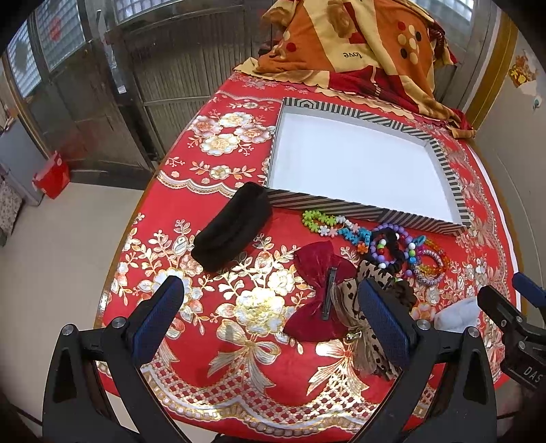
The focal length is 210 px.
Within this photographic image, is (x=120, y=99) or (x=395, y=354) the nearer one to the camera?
(x=395, y=354)

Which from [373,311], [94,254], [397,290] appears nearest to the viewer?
[373,311]

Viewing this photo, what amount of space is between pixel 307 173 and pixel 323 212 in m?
0.070

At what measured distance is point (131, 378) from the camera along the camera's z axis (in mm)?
41

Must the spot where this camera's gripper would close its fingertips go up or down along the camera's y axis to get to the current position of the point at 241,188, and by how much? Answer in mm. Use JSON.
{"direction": "up", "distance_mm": 72}

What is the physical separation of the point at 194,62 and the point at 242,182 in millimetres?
788

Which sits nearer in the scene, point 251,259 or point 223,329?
point 223,329

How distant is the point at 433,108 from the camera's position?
41.5cm

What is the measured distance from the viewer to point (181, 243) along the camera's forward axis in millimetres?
240

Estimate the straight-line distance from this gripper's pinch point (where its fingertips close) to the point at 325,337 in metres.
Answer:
0.108

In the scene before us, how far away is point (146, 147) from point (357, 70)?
125.4 cm

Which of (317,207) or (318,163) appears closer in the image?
(317,207)

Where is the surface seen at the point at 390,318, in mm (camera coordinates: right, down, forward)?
(52, 41, 73)

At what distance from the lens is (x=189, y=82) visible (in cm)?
75.7

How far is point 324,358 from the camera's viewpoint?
0.591 ft

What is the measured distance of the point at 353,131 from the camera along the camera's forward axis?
13.81 inches

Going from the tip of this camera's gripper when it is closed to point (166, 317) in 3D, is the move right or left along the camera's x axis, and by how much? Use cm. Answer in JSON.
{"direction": "left", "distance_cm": 5.1}

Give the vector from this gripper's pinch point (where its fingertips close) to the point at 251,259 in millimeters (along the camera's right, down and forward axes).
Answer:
(-21, 7, 103)

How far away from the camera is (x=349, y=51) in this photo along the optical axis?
1.393ft

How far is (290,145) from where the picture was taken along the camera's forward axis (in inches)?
12.65

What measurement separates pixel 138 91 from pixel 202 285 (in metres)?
1.134

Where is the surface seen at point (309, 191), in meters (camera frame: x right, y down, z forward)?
(0.053, -0.042, 0.277)

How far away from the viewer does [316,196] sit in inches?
8.99

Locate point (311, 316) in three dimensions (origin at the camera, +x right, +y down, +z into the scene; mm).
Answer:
(40, 91, 188)

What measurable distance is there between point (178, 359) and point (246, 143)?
32.0 cm

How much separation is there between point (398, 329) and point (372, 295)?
30 mm

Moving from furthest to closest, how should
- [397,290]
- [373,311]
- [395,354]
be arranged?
1. [397,290]
2. [373,311]
3. [395,354]
